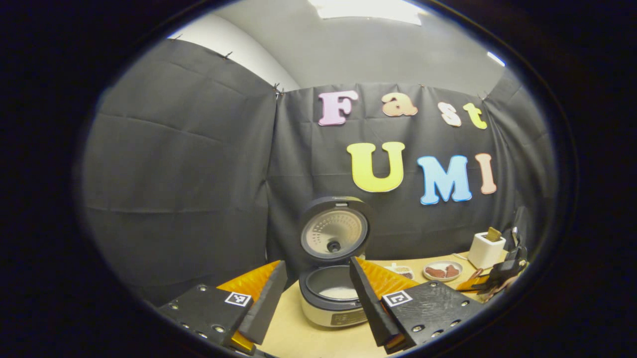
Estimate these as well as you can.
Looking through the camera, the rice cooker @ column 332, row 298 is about 30.6 centimetres away.
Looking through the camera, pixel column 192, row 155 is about 57.5 centimetres away.
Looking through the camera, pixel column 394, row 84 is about 100.8 centimetres away.
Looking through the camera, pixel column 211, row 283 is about 50.4 centimetres away.
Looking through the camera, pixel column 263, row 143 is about 109.0 centimetres away.
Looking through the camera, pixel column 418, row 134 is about 87.6 centimetres away.
